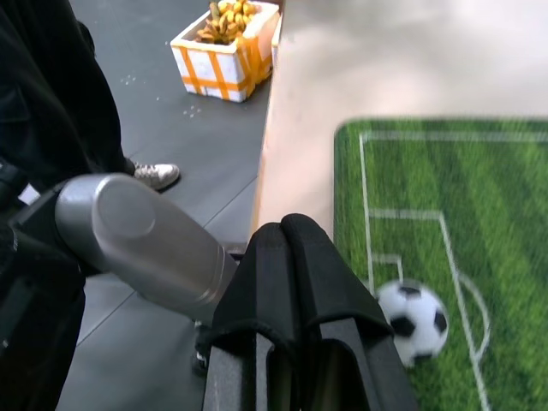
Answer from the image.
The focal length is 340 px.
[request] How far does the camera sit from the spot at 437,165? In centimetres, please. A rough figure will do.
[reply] 16 cm
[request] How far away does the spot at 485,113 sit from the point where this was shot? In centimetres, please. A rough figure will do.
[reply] 18 cm
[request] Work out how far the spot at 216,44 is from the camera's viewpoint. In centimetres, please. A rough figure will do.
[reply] 121 cm
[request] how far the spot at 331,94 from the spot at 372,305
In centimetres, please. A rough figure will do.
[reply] 17 cm
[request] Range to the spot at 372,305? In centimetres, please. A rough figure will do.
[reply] 7 cm
